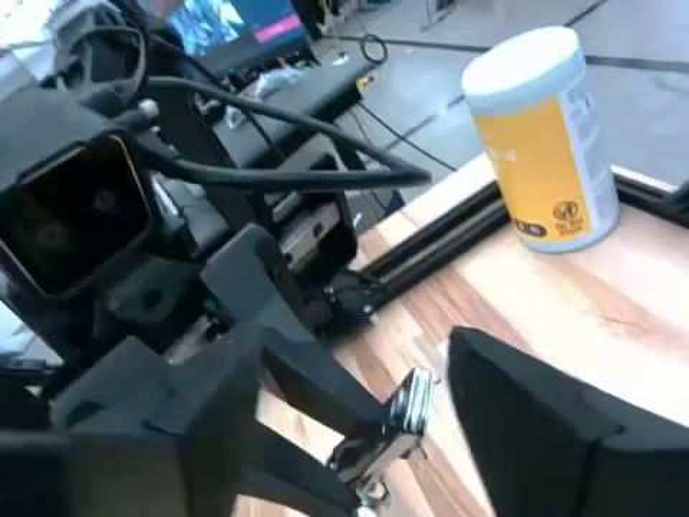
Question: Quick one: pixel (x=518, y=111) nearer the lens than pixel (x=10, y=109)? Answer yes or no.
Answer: no

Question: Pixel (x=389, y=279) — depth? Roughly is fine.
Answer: Roughly 640 mm from the viewpoint.

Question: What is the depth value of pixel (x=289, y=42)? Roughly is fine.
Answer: It's 798 mm away.

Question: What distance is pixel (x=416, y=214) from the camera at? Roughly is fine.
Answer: It's about 738 mm away.

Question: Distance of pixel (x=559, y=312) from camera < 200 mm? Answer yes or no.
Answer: no

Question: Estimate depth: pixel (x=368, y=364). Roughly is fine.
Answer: 565 mm or so.

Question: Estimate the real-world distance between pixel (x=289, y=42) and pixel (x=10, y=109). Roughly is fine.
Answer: My estimate is 740 mm.

